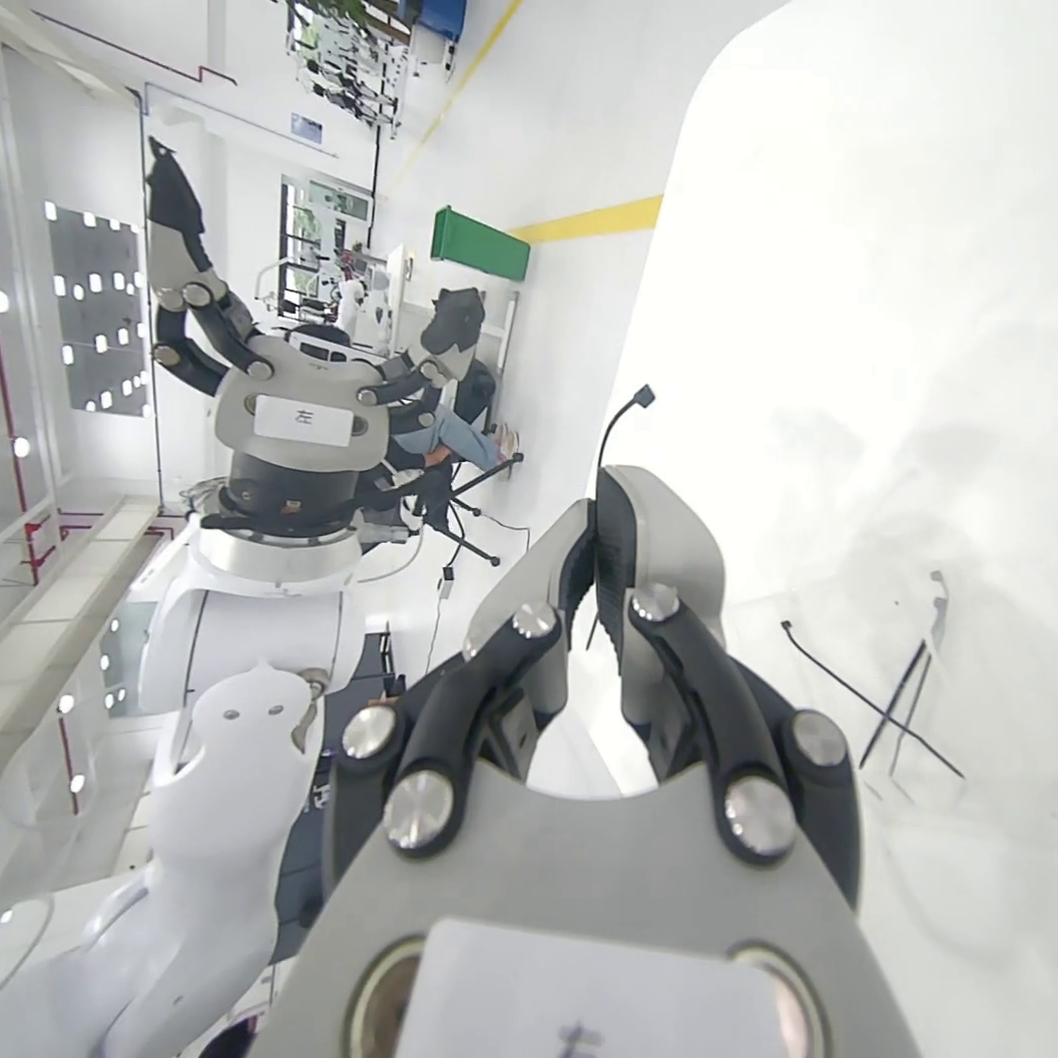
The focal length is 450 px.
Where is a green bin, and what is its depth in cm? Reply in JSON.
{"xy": [463, 240], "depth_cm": 222.1}
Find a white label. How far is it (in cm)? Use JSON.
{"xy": [490, 990], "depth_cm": 4.3}
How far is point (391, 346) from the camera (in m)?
2.374
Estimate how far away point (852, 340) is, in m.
0.239
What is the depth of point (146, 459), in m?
5.769
